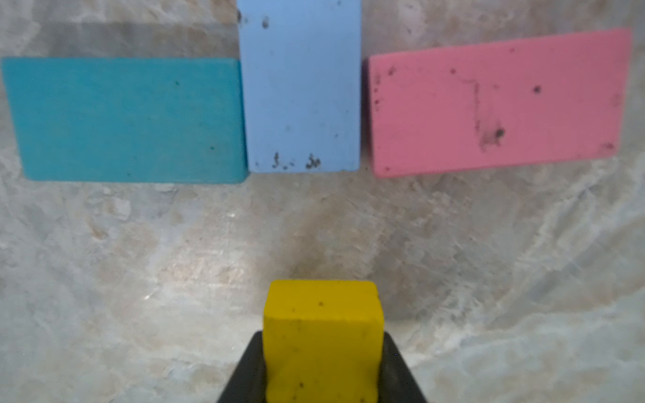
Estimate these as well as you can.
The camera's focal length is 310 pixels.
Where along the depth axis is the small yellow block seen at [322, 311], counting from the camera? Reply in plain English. Seen from the camera, the small yellow block seen at [322, 311] lies at a depth of 8.0 cm.
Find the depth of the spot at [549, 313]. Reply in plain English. The camera is separated from the spot at [549, 313] by 11.0 cm.
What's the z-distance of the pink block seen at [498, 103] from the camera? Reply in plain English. The pink block seen at [498, 103] sits 7.5 cm from the camera.
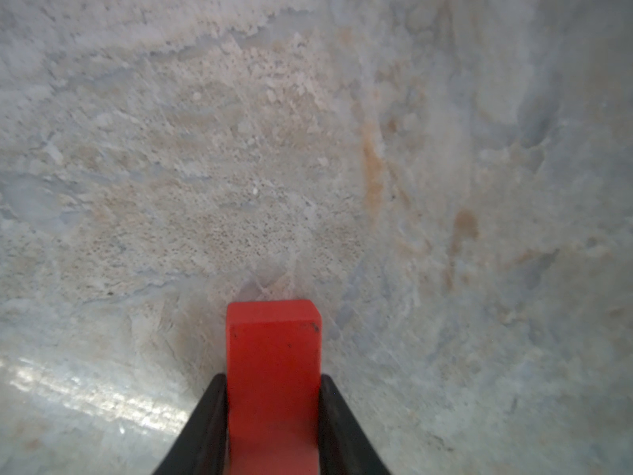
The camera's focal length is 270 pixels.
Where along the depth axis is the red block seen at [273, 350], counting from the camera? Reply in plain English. Seen from the camera, the red block seen at [273, 350] lies at a depth of 8.0 cm.
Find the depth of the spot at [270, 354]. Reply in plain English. The camera is separated from the spot at [270, 354] by 8.0 cm.
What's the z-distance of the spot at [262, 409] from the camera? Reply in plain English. The spot at [262, 409] sits 8.1 cm from the camera.
